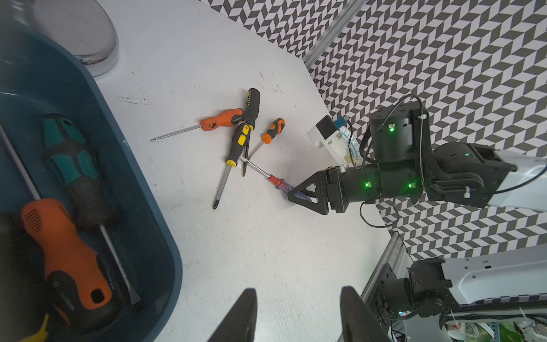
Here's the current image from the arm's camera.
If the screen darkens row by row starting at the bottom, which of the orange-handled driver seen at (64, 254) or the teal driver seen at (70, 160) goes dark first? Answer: The orange-handled driver.
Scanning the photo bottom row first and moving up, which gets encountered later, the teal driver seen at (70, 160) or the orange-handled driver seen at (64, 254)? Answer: The teal driver.
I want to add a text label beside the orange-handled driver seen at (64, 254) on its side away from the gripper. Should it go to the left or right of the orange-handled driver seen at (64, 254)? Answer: Left.
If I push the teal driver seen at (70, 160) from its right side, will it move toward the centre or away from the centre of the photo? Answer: Away from the centre.
